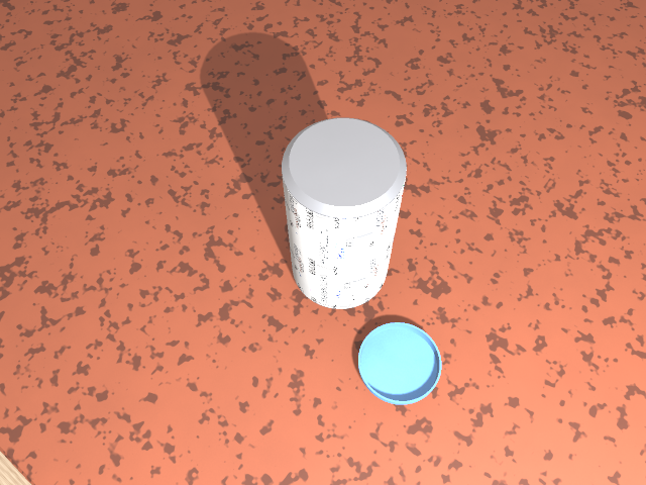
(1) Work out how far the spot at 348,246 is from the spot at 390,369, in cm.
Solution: 10.0 cm.
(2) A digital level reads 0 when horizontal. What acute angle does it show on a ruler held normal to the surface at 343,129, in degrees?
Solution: 90 deg.
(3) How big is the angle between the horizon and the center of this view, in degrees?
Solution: 60 deg.
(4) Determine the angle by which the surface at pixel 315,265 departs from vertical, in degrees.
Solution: 0 deg.
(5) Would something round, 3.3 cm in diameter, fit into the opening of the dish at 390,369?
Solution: Yes.
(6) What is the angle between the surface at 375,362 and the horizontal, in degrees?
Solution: 0 deg.
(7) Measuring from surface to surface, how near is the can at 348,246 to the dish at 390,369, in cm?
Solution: 2.0 cm.
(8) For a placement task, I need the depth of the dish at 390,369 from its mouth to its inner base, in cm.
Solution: 0.6 cm.
